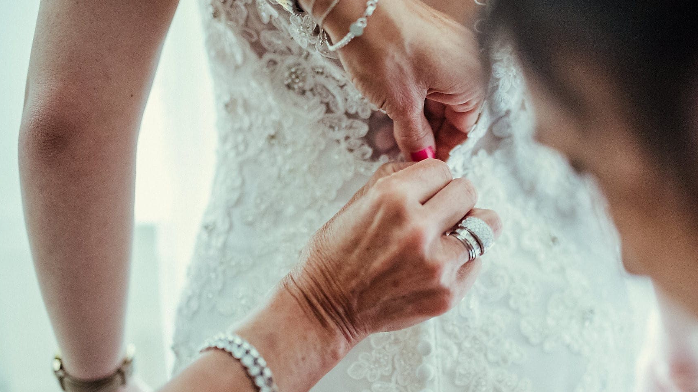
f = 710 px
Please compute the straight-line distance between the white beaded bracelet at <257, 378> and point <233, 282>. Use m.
0.156
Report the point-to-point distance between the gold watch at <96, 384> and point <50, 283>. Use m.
0.109
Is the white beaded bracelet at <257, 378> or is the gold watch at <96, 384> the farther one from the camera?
gold watch
